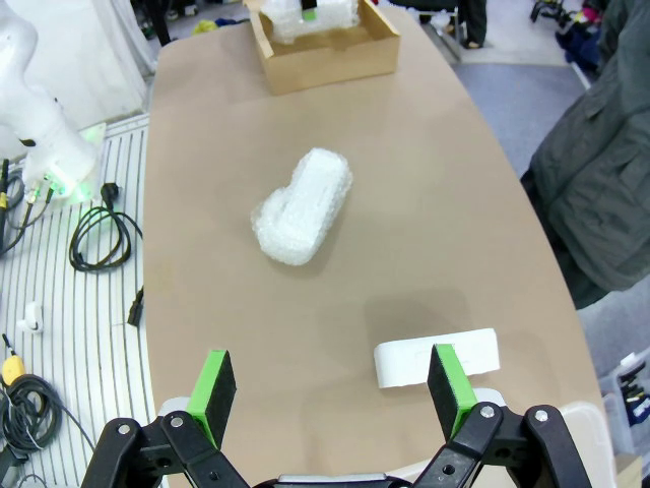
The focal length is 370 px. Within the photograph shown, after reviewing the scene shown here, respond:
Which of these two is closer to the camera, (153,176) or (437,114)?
(153,176)

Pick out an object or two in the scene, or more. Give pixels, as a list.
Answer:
- bare clock (438, 359)

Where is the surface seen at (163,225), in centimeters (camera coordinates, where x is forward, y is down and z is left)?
(52.1, -4.0, 24.3)

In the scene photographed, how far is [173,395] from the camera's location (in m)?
0.42

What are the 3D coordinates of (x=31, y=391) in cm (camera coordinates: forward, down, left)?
(50.4, 26.3, 55.0)

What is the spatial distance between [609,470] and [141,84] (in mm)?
2315

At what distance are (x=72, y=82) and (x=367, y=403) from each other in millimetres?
1978

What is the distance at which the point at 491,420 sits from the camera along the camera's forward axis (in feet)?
0.28

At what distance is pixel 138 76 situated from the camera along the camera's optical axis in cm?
171.6

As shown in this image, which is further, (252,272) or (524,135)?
(524,135)

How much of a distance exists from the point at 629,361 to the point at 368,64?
5.303ft

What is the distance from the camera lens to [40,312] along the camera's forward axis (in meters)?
0.58

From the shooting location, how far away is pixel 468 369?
14.20 inches

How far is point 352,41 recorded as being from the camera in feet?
2.27

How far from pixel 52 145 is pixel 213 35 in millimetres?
436

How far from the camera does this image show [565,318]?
0.45 metres

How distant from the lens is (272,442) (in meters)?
0.40

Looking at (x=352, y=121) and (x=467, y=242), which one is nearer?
(x=467, y=242)
